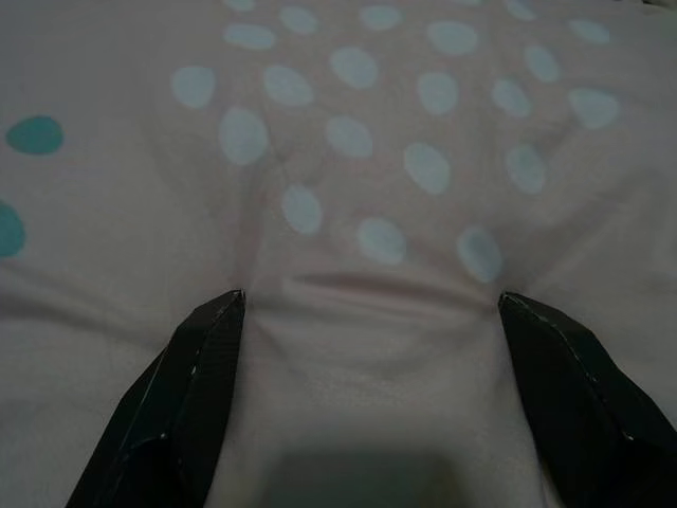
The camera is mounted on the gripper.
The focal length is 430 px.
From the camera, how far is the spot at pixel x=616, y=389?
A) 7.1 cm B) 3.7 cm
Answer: A) 7.1 cm
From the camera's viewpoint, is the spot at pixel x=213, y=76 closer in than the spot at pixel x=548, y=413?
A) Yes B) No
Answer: B) No
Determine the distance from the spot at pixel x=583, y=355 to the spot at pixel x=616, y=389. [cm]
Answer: 0.8 cm
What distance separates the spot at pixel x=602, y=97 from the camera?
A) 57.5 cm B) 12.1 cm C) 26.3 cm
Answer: B) 12.1 cm
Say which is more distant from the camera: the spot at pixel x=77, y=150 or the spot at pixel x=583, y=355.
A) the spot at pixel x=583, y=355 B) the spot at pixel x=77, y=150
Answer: B) the spot at pixel x=77, y=150
